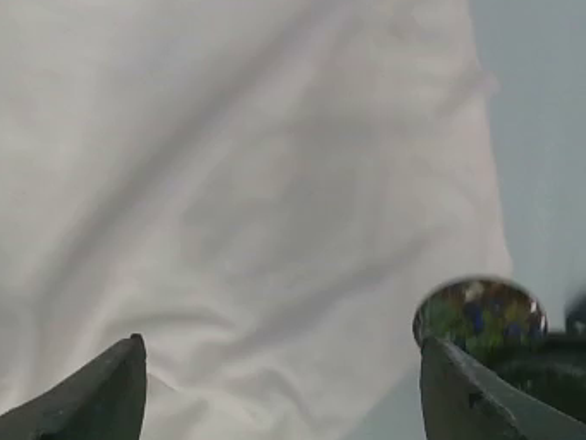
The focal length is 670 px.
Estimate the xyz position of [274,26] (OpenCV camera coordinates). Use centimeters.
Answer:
(-0.9, -9.6, 34.3)

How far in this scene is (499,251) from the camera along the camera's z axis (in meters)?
0.540

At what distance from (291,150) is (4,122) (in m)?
0.152

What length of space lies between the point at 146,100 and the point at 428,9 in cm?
22.7

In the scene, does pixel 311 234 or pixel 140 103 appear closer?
pixel 140 103

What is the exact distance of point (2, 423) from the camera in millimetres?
93

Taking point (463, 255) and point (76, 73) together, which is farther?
point (463, 255)

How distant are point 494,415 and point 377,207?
0.322 m

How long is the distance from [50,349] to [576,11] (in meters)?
0.586

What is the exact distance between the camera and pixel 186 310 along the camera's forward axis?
0.307 metres

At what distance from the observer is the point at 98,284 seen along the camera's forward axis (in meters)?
0.273

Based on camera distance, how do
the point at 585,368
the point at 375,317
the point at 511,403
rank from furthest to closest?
the point at 375,317 → the point at 585,368 → the point at 511,403

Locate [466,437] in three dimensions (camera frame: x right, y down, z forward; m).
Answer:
(0.029, 0.036, 0.109)

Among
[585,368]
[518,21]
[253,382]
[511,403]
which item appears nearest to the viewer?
[511,403]

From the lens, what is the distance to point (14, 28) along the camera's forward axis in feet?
0.805

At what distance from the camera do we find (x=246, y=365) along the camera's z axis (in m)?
0.337

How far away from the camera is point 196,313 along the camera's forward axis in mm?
312

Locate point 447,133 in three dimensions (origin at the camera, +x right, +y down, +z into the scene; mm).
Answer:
(107, -60, 472)

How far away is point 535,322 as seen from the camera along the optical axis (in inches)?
9.11

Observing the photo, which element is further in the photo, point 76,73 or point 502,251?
point 502,251

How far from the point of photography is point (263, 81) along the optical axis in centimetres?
33.8

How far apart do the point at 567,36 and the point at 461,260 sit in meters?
0.276

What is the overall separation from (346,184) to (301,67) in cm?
7.3
